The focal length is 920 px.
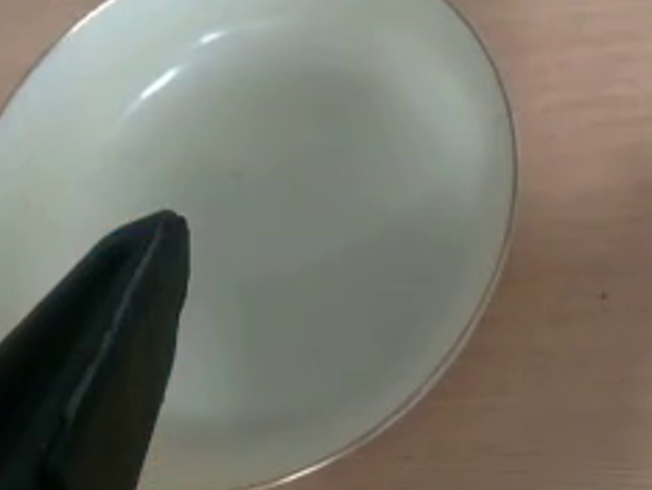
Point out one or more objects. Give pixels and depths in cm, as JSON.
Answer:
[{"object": "dish", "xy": [236, 214], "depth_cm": 27.4}]

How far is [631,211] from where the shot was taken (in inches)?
9.25

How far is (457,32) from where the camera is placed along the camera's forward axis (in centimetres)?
25.4

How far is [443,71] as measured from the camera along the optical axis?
0.26 m

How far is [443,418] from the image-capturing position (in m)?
0.23

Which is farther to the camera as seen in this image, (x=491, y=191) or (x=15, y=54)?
(x=15, y=54)

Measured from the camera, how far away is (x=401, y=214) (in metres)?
0.26

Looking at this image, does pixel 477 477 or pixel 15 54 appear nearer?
pixel 477 477

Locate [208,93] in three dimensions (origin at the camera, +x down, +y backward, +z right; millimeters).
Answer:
(-47, -297, -35)

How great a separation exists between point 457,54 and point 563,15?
1.58 inches

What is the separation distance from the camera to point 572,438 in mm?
215

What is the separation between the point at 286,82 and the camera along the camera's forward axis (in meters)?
0.29

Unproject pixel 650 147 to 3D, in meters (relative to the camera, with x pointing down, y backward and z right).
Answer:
(-0.027, -0.241, 0.089)

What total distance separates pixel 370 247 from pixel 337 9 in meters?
0.08

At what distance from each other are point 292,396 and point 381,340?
1.07 inches

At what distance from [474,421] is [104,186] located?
5.28 inches

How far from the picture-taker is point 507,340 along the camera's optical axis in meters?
0.23
